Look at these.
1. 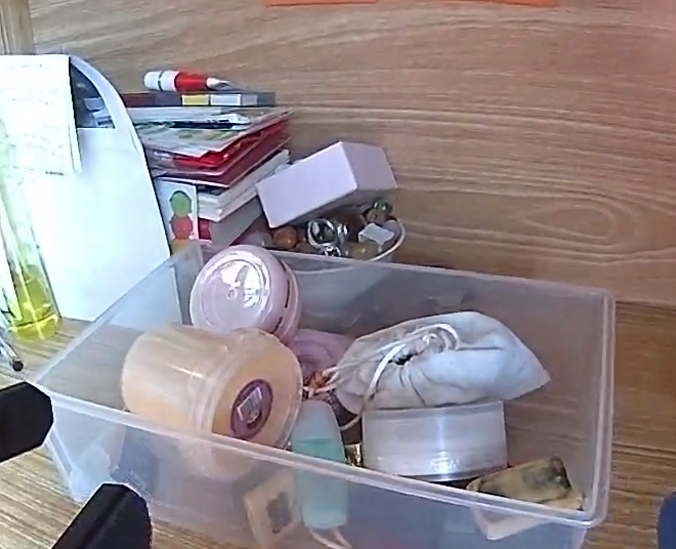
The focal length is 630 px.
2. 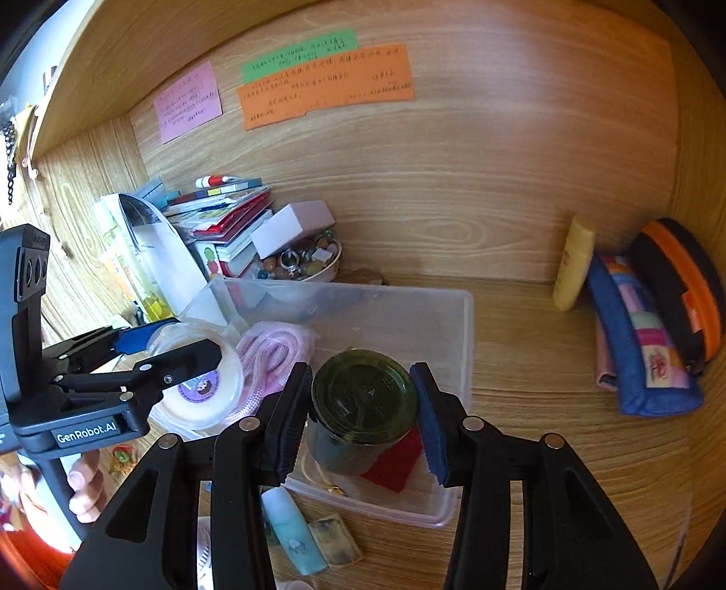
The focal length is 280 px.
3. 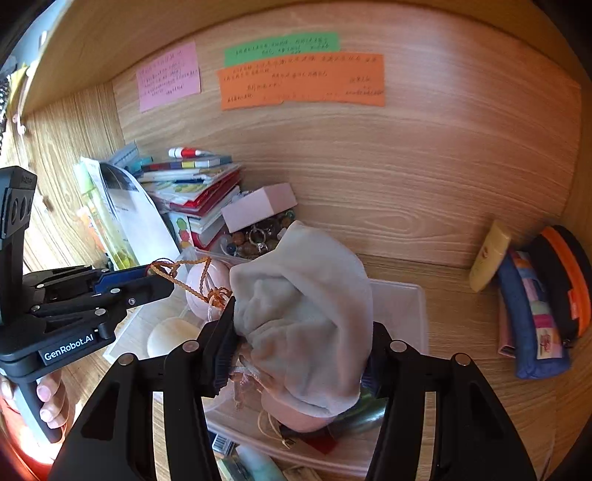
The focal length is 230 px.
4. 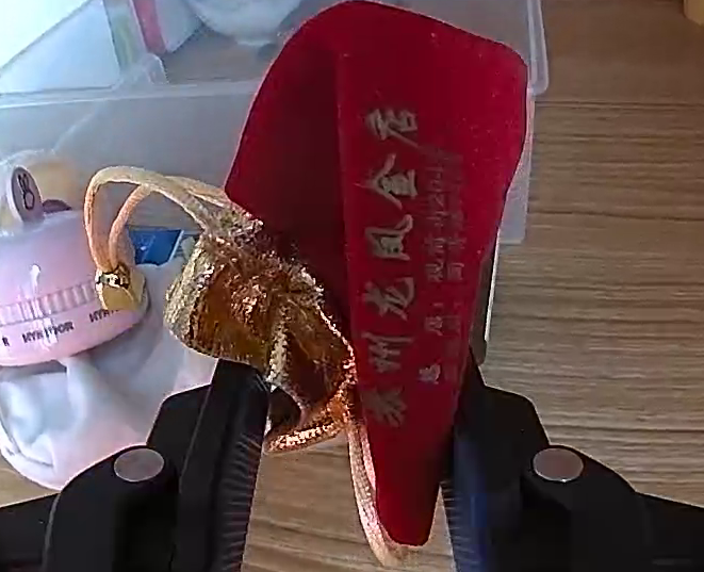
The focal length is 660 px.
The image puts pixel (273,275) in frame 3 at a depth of 10.2 centimeters.
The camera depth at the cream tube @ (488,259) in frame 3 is 21.3 centimeters.
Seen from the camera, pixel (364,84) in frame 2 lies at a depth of 22.0 centimeters.
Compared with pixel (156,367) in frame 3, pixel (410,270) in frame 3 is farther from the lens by 22.8 centimeters.
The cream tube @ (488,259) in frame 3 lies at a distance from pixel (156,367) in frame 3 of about 33.8 centimeters.
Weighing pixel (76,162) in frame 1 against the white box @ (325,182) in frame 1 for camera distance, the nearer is pixel (76,162) in frame 1.
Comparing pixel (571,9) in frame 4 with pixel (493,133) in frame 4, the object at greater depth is pixel (571,9) in frame 4.
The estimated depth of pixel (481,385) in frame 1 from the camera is 28.3 centimeters.
